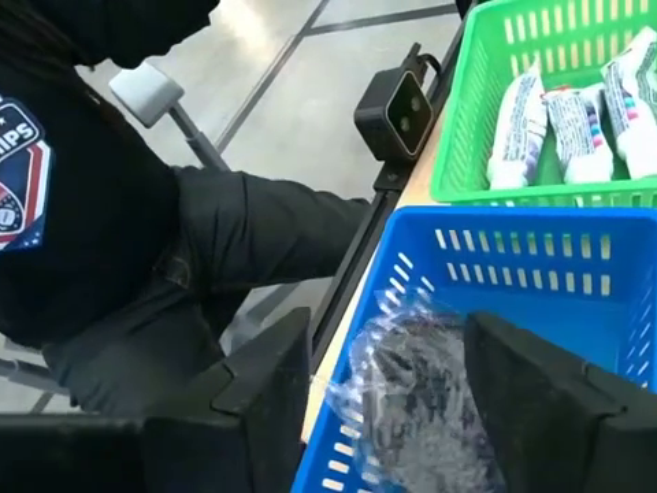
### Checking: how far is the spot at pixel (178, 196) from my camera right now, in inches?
28.5 inches.

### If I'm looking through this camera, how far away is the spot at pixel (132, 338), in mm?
643 millimeters.

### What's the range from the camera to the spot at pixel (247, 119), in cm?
215.6 centimeters.

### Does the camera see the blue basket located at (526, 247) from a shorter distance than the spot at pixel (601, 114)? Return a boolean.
True

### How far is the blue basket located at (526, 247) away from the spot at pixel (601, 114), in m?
0.103 meters.

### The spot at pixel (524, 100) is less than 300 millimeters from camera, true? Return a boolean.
True

